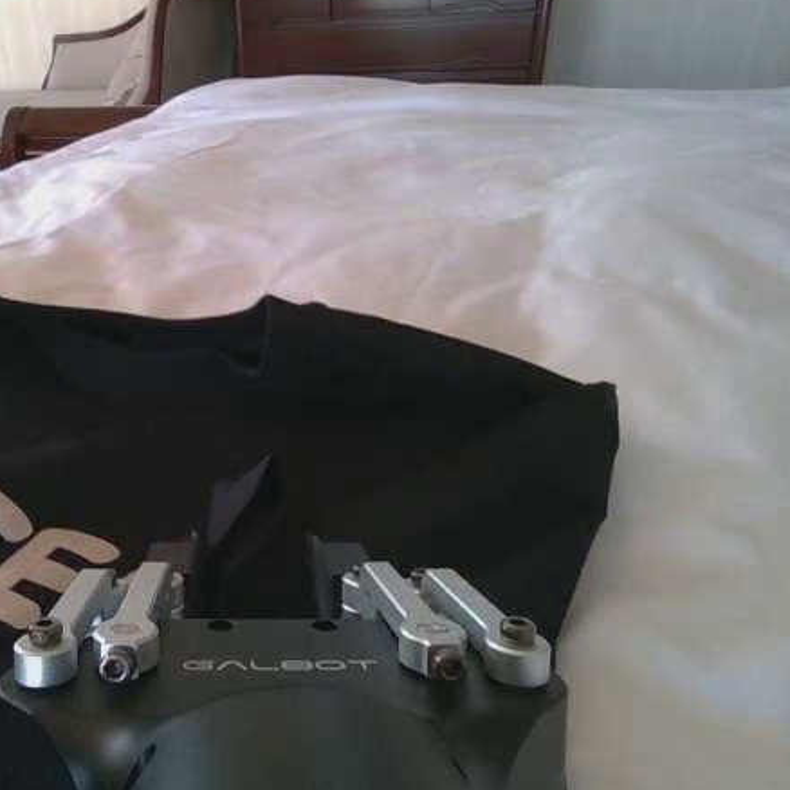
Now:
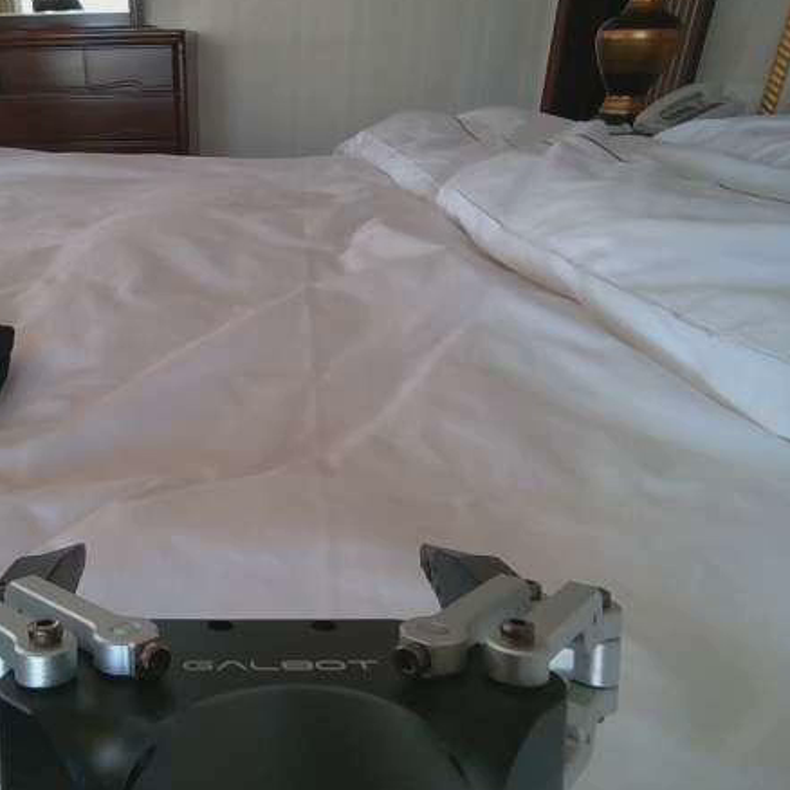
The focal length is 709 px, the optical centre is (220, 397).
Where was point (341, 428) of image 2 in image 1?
out of view
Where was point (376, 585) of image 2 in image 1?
out of view
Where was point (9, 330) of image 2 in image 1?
[602, 383]
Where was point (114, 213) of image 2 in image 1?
[585, 168]
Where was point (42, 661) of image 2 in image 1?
moved
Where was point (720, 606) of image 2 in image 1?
out of view
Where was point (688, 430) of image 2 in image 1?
out of view
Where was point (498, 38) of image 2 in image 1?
out of view
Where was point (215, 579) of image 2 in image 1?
out of view
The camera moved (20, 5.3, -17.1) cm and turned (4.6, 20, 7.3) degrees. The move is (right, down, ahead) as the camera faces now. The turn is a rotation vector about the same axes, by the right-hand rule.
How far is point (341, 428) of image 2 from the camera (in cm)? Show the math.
Same point in image 1: out of view, so can't triangulate
Estimated depth ≈ 42.6 cm
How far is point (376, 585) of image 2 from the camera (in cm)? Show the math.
Same point in image 1: out of view, so can't triangulate
Estimated depth ≈ 28.7 cm
